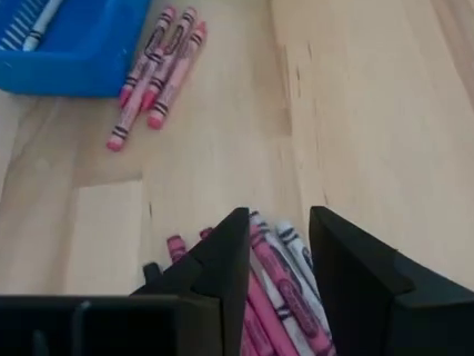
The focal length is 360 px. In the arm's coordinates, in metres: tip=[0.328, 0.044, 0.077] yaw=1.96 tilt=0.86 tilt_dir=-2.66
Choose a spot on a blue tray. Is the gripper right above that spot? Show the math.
Blue tray: at (94, 53)
Going straight down, the gripper lands at: (288, 271)
Gap right in the image ~ -0.100 m
Gap up in the image ~ 0.108 m
Image right, in the arm's axes = (cos(yaw), sin(yaw)) = (cos(1.96), sin(1.96)) = (-0.379, 0.925)
Image up, in the arm's axes = (-sin(yaw), cos(yaw)) = (-0.925, -0.379)
Move = gap right * image right + gap up * image up = -0.100 * (-0.379, 0.925) + 0.108 * (-0.925, -0.379) = (-0.062, -0.133) m
New position = tip + move = (0.328, 0.044) + (-0.062, -0.133) = (0.266, -0.089) m
Distance to move = sqrt((-0.062)**2 + (-0.133)**2) = 0.147 m
Lined up (within 0.02 m)? 0.147 >= 0.02, so no
